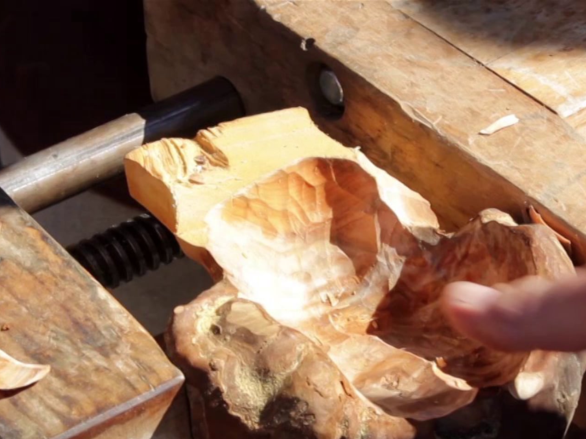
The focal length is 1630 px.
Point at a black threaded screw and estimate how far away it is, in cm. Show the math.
Pixel: (126, 250)
Opposite edges: (79, 262), (176, 239)
Apparent size = √((176 - 79)² + (262 - 239)²) = 100 px
Actual size ≈ 4.8 cm
Depth = focal length × actual size / apparent size = 1630 × 4.8 / 100 = 78.2 cm
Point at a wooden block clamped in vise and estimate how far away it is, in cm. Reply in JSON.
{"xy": [342, 320], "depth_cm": 65.5}
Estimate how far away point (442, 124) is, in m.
0.671
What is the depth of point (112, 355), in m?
0.575
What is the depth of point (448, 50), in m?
0.719
